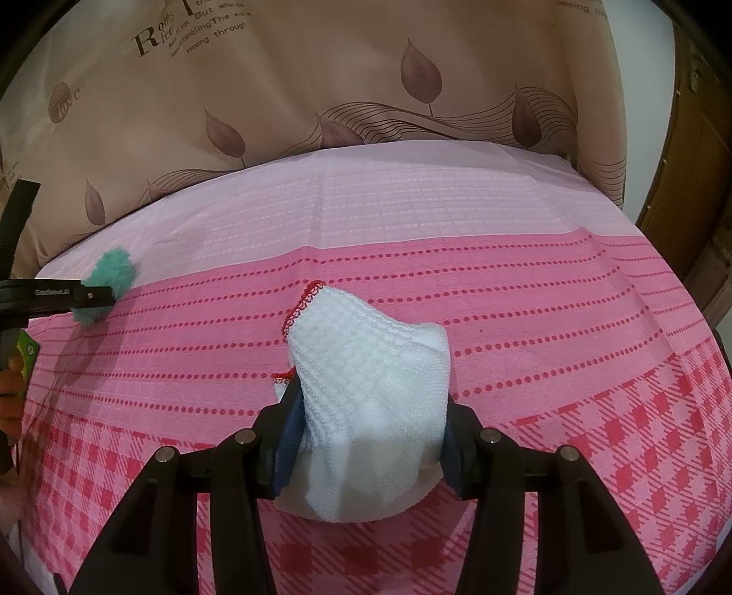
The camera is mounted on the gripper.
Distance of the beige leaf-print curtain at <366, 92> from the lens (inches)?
10.8 inches.
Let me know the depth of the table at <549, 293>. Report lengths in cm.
15.2 centimeters.
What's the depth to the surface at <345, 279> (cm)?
17.4 centimeters.
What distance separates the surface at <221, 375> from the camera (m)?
0.138 meters.
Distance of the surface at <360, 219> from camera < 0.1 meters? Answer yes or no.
No.
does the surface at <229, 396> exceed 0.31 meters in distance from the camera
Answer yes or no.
No.
